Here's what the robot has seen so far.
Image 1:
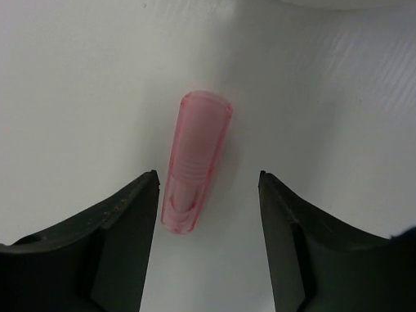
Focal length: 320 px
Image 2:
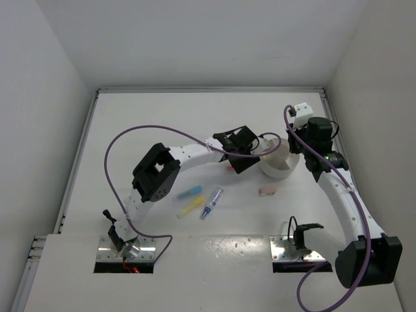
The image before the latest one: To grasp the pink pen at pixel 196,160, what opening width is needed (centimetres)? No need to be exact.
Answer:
3 centimeters
